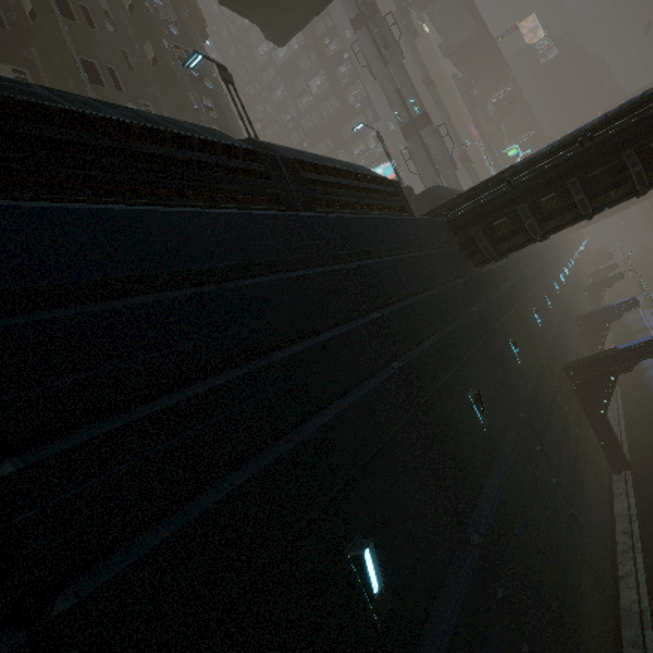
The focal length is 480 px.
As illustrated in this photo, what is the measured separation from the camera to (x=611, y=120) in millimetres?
11985

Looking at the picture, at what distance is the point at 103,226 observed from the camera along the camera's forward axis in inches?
169

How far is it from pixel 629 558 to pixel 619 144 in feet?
40.6

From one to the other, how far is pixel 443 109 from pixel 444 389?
4731cm

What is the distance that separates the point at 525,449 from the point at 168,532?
10.2 meters

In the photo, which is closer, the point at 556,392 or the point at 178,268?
the point at 178,268

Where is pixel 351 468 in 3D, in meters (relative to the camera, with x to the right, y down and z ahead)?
(0.31, 1.73, 5.88)

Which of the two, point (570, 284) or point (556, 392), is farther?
point (570, 284)

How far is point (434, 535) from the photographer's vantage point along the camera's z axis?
23.8 ft

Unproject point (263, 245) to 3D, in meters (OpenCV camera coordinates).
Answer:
(-0.82, -1.05, 6.18)

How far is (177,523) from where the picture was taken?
3.84 meters

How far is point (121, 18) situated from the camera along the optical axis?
2409 centimetres

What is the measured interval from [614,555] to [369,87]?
2083 inches

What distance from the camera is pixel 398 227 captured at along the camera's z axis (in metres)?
10.6

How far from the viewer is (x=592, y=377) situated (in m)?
19.8

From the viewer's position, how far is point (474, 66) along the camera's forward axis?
68.9 meters

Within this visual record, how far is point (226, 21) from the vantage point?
197 ft

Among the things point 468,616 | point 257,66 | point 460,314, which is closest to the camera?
point 468,616

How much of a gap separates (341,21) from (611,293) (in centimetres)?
5129

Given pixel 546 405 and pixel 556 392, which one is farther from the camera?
pixel 556 392

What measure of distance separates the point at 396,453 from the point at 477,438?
356 cm

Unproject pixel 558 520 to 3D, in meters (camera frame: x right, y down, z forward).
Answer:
(5.60, 4.68, 11.66)

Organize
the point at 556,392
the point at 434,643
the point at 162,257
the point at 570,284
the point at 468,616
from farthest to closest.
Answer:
the point at 570,284
the point at 556,392
the point at 468,616
the point at 434,643
the point at 162,257
